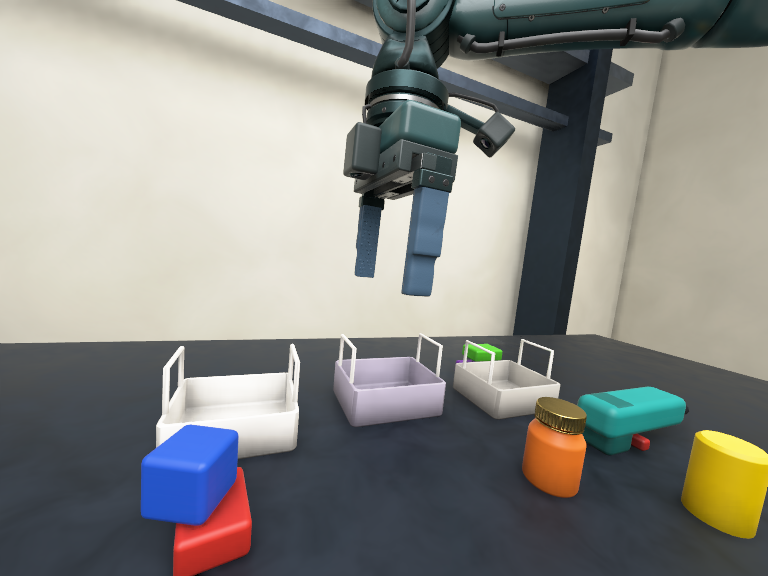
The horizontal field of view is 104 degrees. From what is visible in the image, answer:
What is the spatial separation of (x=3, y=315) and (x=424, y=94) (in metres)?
1.283

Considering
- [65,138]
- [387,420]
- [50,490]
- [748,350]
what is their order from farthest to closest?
[748,350] → [65,138] → [387,420] → [50,490]

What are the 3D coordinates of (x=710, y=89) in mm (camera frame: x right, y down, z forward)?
(1651, -1004, 1533)

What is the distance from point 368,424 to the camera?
42.4 cm

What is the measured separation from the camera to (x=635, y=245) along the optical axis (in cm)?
180.5

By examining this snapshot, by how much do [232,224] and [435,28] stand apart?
981 millimetres

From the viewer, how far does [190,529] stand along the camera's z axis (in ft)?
0.720

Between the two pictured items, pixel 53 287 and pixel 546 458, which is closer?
pixel 546 458

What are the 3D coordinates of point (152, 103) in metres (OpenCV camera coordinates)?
(-0.696, -0.554, 0.911)

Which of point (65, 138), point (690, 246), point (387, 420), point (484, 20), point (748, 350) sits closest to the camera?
point (484, 20)

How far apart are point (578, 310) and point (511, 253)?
628 millimetres

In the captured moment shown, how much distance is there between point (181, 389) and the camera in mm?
383

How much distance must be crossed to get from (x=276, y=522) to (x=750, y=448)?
0.470 m

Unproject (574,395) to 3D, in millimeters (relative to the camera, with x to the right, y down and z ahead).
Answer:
(380, 214, 605)

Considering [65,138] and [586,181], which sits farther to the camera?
[586,181]

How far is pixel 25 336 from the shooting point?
87.5 centimetres

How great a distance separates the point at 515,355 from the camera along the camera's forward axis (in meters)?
0.842

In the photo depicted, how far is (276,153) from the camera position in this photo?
1.055 m

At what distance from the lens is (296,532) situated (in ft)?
0.844

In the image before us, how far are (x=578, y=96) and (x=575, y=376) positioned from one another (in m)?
1.211

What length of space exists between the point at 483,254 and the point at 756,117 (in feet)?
4.510

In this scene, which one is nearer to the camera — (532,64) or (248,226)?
(248,226)

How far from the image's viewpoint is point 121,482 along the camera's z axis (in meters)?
0.291
